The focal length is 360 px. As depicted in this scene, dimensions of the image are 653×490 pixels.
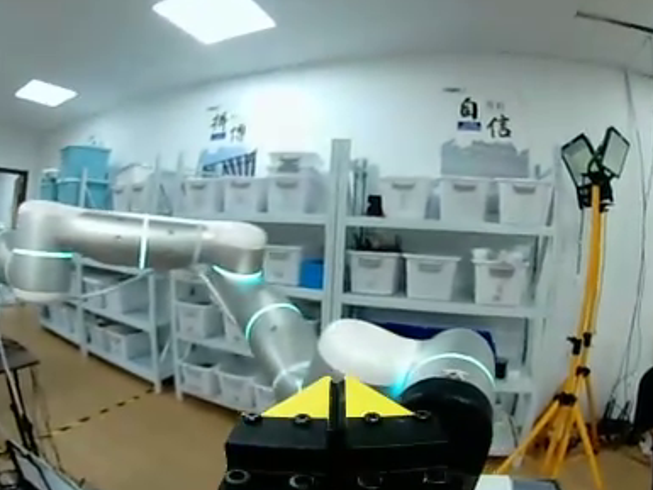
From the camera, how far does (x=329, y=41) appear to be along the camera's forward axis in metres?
2.276

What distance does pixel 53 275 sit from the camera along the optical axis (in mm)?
480

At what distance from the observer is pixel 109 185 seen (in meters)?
3.121

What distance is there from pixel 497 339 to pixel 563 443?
34.50 inches

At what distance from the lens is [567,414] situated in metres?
1.343

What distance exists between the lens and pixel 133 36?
2048 mm

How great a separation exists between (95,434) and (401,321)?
2166 millimetres

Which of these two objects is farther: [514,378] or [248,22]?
[248,22]

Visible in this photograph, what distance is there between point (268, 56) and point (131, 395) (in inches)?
110.90

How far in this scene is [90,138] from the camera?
11.726ft

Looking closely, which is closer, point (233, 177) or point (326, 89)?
point (233, 177)

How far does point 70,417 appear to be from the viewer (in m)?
1.733

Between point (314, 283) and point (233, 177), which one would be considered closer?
point (314, 283)

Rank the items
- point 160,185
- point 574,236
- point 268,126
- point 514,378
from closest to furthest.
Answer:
point 514,378
point 574,236
point 160,185
point 268,126

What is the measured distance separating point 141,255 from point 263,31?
2165mm

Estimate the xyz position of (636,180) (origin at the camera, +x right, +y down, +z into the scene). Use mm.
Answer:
(2105, -452, 1726)

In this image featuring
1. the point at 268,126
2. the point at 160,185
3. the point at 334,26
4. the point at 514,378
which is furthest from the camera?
the point at 268,126

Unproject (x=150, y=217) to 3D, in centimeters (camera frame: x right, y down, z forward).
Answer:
(-32.2, -5.0, 59.7)

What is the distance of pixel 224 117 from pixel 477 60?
2061 millimetres

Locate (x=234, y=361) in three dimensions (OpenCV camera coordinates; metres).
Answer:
(-0.647, 0.816, 2.363)

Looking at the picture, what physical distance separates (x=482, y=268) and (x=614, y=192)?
1.248 m

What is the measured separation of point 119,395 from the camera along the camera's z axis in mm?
2210

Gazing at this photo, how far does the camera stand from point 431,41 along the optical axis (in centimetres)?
211.3
